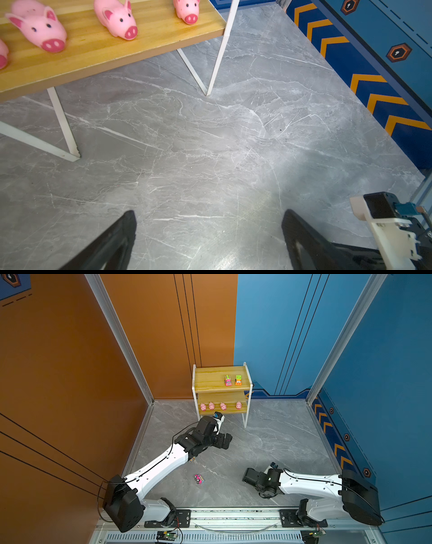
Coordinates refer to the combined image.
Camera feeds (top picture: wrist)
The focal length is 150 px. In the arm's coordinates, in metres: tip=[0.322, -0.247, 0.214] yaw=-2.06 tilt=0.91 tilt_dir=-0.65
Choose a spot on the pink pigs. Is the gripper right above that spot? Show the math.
Pink pigs: at (38, 27)
Going straight down, the gripper lands at: (186, 210)
Gap right in the picture ≈ -0.154 m
Gap up in the picture ≈ 0.144 m
Picture right, in the arm's axes = (cos(yaw), sin(yaw)) = (cos(-2.06), sin(-2.06)) = (-0.470, -0.883)
Picture up, in the arm's axes = (-sin(yaw), cos(yaw)) = (0.883, -0.470)
Move = gap right × picture right + gap up × picture up = -0.154 × (-0.470, -0.883) + 0.144 × (0.883, -0.470) = (0.200, 0.068) m
Target = tip + move = (0.322, -0.247) + (0.200, 0.068) = (0.522, -0.179) m
Length of the move = √(0.200² + 0.068²) = 0.211 m
Lined up (within 0.02 m)? 0.211 ≥ 0.02, so no
